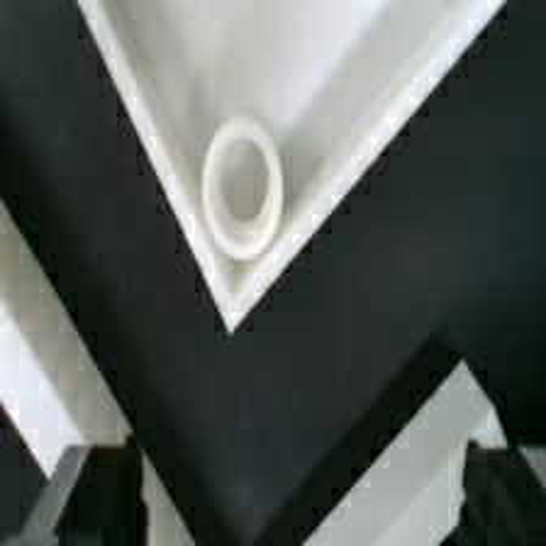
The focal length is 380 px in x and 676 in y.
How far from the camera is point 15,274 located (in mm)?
162

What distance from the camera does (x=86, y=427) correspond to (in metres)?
0.169

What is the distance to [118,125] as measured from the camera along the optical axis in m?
0.173

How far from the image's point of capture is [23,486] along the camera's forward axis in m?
0.201

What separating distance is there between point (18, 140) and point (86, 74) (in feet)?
0.117

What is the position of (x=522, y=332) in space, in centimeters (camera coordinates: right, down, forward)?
(12.7, 1.9, 20.0)

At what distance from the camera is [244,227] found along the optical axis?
0.167 m

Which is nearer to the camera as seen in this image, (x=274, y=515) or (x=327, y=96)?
(x=327, y=96)

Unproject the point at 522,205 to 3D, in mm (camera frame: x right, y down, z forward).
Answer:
(120, -17, 189)

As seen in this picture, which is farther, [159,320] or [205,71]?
[159,320]

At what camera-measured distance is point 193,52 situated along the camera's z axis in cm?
16.7

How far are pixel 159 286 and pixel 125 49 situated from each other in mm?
66

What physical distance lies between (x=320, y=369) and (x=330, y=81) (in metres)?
0.080

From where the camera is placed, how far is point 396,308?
0.636 ft

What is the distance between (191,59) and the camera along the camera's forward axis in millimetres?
168

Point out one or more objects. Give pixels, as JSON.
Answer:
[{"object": "round ring socket", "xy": [244, 188]}]

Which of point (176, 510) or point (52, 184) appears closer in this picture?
point (52, 184)

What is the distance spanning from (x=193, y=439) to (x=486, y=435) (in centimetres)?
14.1
